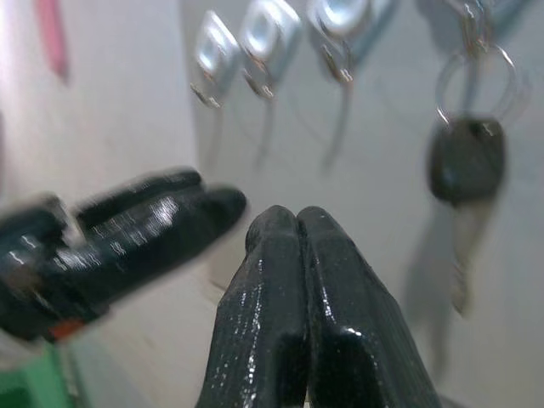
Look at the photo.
Need depth of the surface at (84,300) from the camera. -> About 13.1 cm
distance the hanging key at (466,162) and the surface at (84,300) -> About 15.9 cm
The surface at (280,172) or the surface at (79,267): which one is farther away from the camera? -> The surface at (280,172)
The hanging key at (466,162) is how far from the camera? -> About 13.7 cm
Along the viewing direction, how far away is the surface at (475,178)? -> About 13.6 cm
camera distance: the surface at (320,297) less than the surface at (39,341)? -> Yes
How far back from the lens is the surface at (64,82)? -> About 56.9 cm
